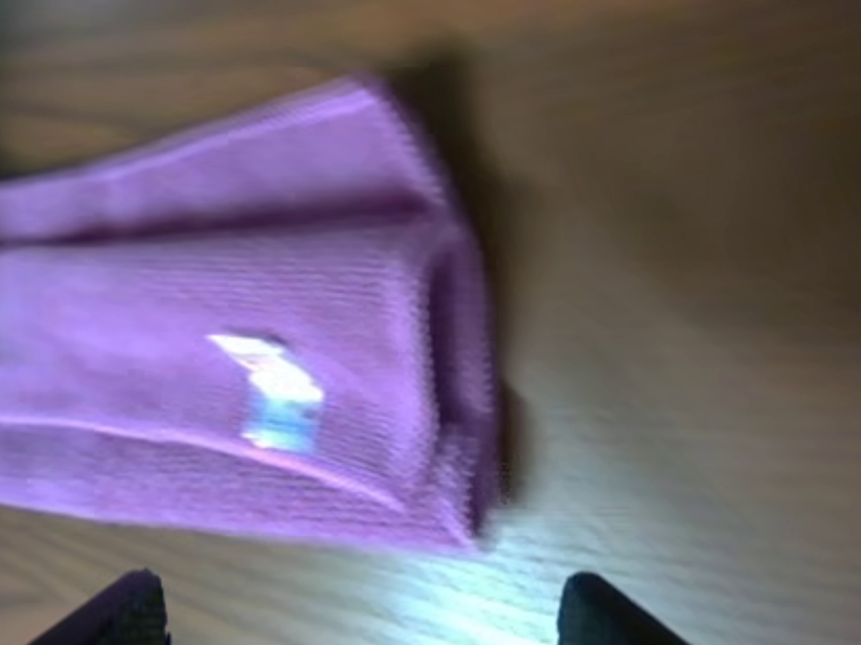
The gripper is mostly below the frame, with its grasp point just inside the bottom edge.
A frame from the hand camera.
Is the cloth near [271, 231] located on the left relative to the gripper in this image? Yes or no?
yes
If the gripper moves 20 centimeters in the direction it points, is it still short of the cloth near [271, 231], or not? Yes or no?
no
